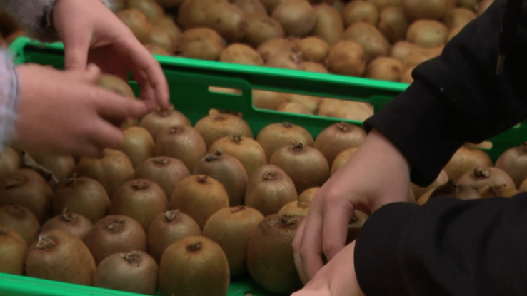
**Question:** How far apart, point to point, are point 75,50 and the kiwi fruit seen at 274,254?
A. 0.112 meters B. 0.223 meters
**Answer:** B

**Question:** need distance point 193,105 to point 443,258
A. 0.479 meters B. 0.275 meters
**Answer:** A

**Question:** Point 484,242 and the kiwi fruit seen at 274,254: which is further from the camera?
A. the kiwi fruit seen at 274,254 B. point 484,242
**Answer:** A

